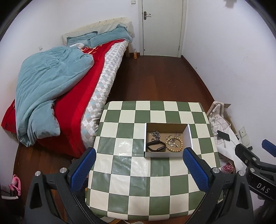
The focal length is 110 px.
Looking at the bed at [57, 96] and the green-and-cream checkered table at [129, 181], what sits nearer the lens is the green-and-cream checkered table.
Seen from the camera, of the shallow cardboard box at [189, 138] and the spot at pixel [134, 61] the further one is the spot at pixel [134, 61].
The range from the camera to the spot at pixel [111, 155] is 0.39 m.
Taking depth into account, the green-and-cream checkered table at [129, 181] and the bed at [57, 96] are 0.61 m apart.
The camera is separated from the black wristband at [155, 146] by 0.41 m.
